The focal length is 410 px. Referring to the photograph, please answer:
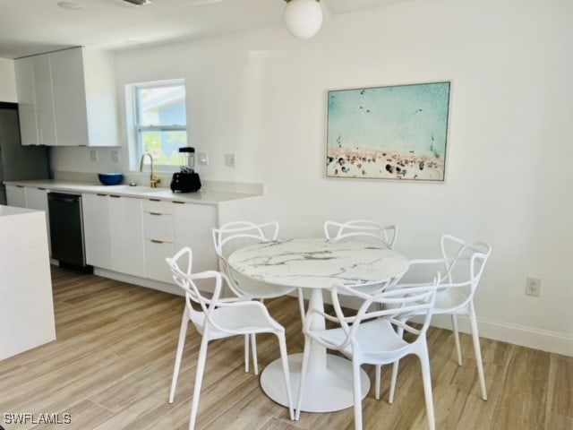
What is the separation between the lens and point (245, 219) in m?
3.40

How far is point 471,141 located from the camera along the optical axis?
2.67 m

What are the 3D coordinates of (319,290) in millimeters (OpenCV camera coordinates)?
(165, 381, 2090)

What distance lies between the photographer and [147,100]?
4348mm

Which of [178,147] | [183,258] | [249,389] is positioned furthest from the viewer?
[178,147]

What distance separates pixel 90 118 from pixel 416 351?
12.6 feet

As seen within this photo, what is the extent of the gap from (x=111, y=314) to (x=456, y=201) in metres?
2.65

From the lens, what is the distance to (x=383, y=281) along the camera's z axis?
1805mm

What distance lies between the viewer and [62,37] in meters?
3.68

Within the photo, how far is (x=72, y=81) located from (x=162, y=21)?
1556mm

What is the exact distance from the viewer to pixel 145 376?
2.31 meters

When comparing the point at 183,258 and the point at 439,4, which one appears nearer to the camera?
the point at 439,4

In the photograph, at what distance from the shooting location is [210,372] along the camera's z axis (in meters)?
2.37

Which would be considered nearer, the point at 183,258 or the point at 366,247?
the point at 366,247

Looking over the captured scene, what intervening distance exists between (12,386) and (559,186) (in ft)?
10.8

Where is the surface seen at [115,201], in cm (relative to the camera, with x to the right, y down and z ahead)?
(-154, -13, 373)

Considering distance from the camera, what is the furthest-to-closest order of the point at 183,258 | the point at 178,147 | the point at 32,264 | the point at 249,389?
the point at 178,147, the point at 183,258, the point at 32,264, the point at 249,389

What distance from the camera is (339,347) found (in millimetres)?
1647

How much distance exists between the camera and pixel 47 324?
8.86 ft

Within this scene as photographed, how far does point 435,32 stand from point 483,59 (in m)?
0.36

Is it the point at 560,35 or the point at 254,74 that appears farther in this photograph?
the point at 254,74

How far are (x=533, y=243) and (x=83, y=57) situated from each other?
417 cm

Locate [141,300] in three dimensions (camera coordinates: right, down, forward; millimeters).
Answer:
(-1223, 719, 3484)
